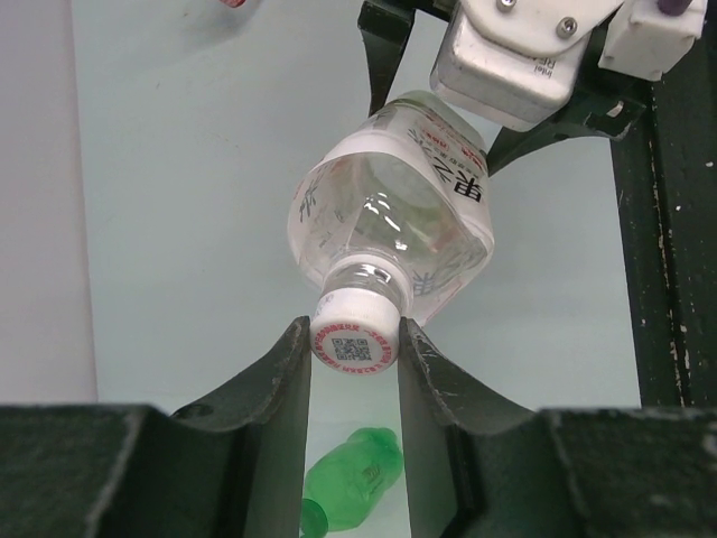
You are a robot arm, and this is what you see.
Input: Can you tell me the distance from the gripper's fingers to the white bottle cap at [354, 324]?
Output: Approximately 0.5 in.
